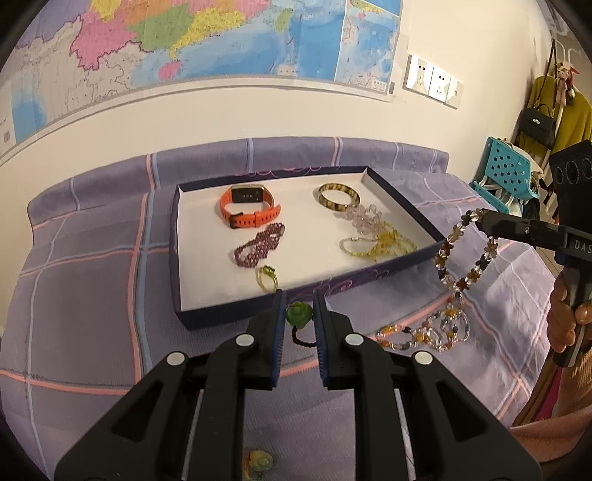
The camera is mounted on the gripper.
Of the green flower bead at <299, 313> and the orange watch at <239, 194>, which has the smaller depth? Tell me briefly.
Going with the green flower bead.

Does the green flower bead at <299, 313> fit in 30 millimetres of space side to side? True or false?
true

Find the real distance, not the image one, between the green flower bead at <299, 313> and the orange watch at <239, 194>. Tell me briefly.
Around 199 millimetres.

